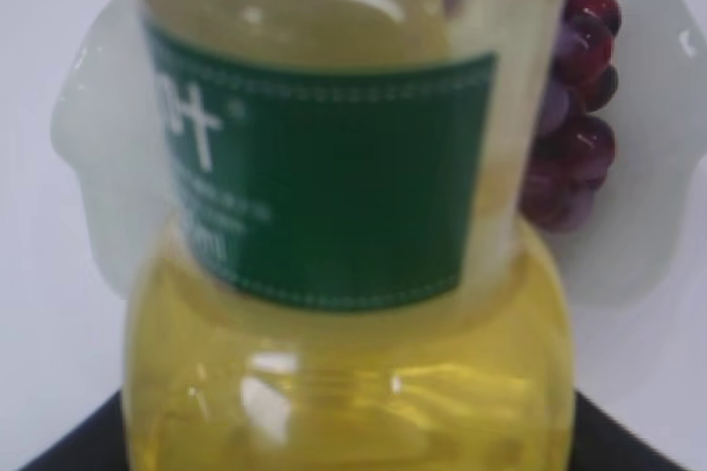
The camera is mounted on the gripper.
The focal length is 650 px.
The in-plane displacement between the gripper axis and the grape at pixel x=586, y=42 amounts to 69 millimeters right and 52 millimeters up.
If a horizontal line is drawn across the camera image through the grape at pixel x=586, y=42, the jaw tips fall below it.
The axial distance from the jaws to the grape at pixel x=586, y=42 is 91 millimeters.
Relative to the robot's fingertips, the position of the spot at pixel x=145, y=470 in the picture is lower.
